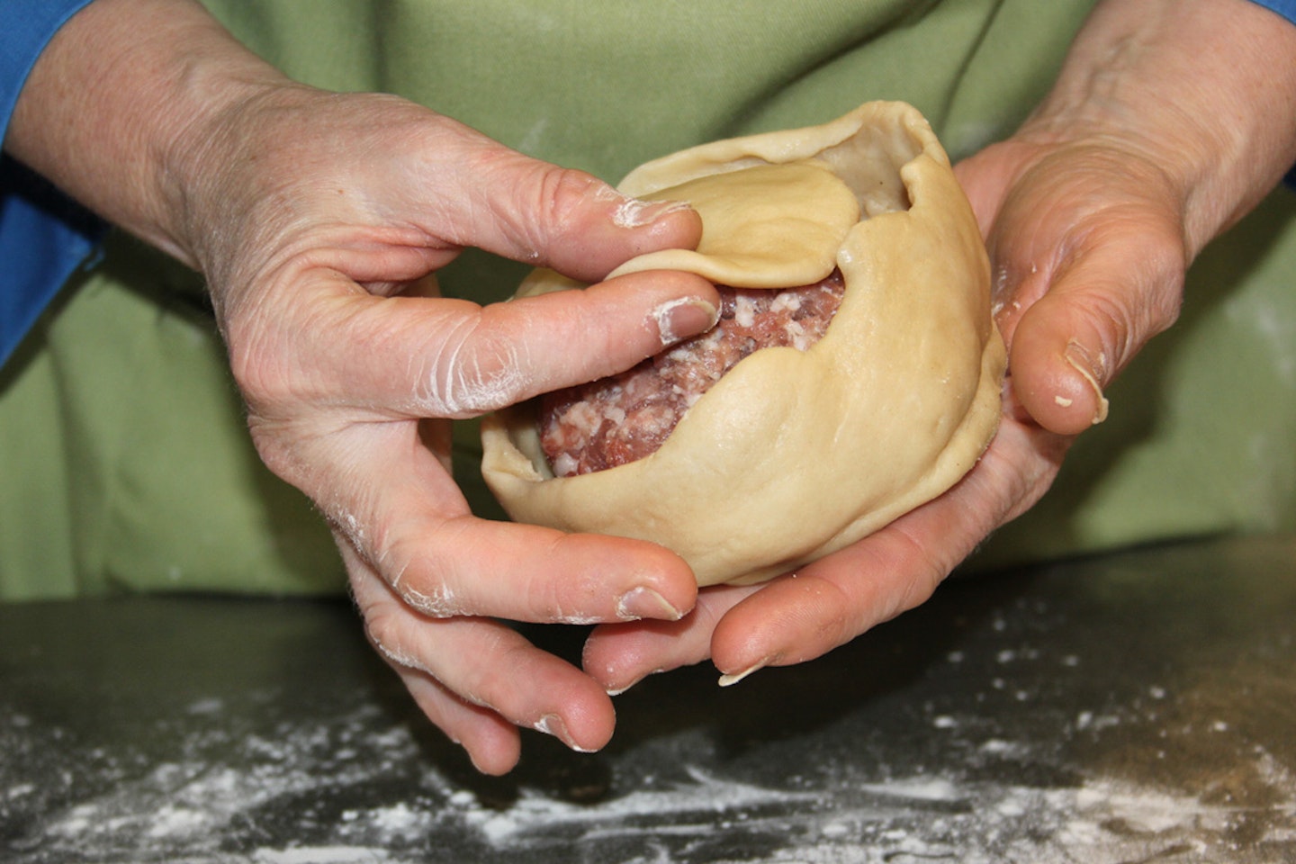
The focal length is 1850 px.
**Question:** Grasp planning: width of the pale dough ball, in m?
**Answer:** 0.093

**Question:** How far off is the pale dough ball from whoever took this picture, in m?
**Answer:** 0.347

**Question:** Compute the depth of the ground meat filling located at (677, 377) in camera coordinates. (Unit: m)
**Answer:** 0.359

